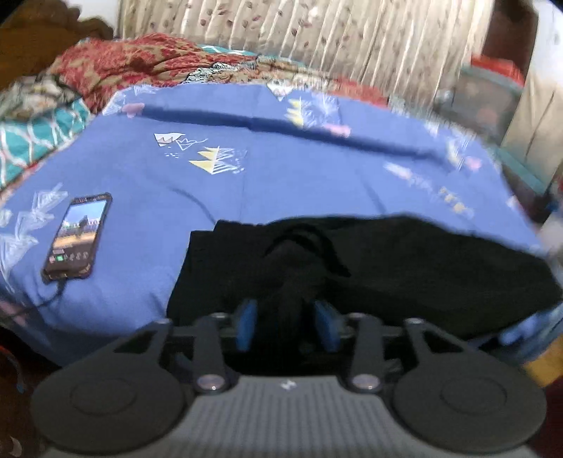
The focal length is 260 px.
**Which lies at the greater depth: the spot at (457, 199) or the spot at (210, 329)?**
the spot at (457, 199)

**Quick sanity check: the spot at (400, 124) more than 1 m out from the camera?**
no

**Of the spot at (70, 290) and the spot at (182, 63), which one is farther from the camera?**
the spot at (182, 63)

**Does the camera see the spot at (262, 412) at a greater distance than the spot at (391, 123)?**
no

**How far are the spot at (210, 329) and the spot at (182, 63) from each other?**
approx. 0.994 m

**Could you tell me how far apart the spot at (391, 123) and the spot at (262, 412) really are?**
approx. 0.884 m

